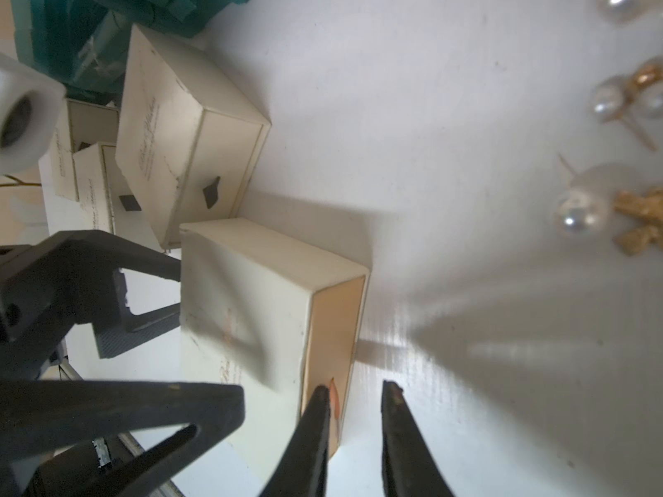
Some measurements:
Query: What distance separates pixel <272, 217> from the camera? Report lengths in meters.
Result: It's roughly 0.150 m from the lens.
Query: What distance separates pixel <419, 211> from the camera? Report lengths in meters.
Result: It's roughly 0.099 m from the lens.
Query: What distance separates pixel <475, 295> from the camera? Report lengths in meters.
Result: It's roughly 0.092 m from the lens.
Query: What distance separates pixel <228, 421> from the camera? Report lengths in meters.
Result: It's roughly 0.112 m from the lens.
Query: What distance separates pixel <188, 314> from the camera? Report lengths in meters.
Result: It's roughly 0.149 m from the lens.
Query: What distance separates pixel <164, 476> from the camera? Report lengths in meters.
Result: It's roughly 0.103 m from the lens.
